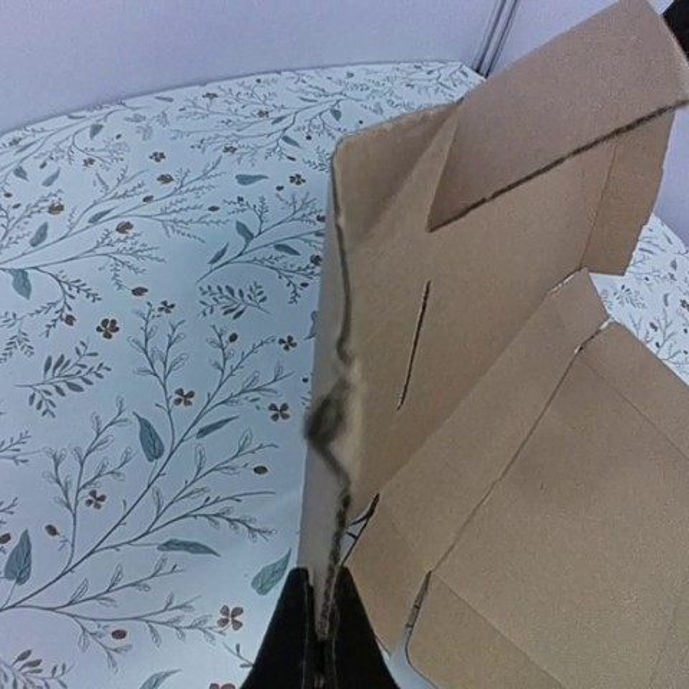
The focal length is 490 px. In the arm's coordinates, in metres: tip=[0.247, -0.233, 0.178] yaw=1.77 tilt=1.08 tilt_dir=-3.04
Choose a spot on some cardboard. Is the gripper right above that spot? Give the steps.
Cardboard: pixel (561, 508)
Where the gripper would land: (258, 625)
Error right in the picture ~ 0.199 m
Error up in the picture ~ 0.067 m
Picture right, in the arm's axes = (cos(yaw), sin(yaw)) = (cos(1.77), sin(1.77)) = (-0.198, 0.980)
Picture up, in the arm's axes = (-sin(yaw), cos(yaw)) = (-0.980, -0.198)
Move = error right * picture right + error up * picture up = 0.199 * (-0.198, 0.980) + 0.067 * (-0.980, -0.198) = (-0.105, 0.182) m
New position = tip + move = (0.247, -0.233) + (-0.105, 0.182) = (0.142, -0.051) m
Length of the move = sqrt((-0.105)**2 + 0.182**2) = 0.210 m
Lined up (within 0.02 m)? 0.210 >= 0.02, so no
